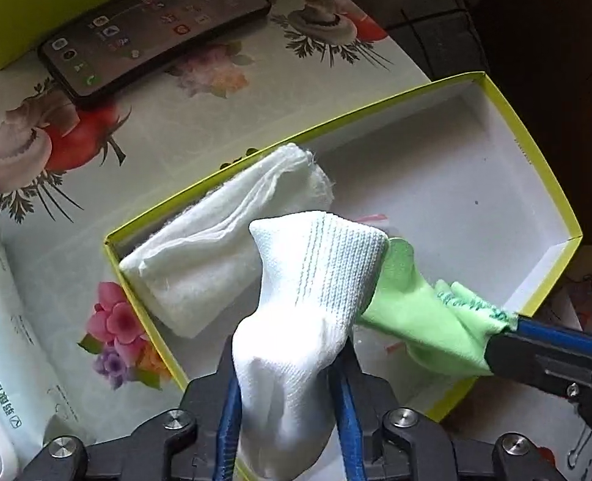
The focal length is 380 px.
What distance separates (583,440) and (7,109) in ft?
1.713

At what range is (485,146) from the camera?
263 millimetres

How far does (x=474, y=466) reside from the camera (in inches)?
2.50

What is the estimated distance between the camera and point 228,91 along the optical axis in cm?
22.2

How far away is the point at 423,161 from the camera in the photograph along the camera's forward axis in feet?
0.783

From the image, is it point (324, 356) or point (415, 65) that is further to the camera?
point (415, 65)

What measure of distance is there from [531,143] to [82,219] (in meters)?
0.306

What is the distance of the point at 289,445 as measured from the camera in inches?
3.66

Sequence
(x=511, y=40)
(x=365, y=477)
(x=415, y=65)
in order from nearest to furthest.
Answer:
(x=365, y=477)
(x=415, y=65)
(x=511, y=40)

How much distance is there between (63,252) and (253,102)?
0.142m

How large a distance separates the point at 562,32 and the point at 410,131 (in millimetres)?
728

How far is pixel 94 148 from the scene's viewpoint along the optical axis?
18.6cm

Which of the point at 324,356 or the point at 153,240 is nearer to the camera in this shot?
the point at 324,356

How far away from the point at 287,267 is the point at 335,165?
130 millimetres

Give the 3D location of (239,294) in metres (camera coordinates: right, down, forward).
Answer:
(-0.026, 0.025, 0.170)

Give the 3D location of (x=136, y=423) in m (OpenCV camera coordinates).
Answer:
(-0.076, 0.087, 0.153)

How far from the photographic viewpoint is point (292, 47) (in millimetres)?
250

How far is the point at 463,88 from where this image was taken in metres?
0.253

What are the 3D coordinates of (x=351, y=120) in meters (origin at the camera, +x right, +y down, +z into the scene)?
(0.031, -0.067, 0.200)

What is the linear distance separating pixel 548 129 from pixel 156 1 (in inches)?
35.81

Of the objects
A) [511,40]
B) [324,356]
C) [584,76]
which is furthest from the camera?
[511,40]

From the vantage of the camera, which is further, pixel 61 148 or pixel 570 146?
pixel 570 146

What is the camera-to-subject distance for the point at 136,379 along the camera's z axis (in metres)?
0.160
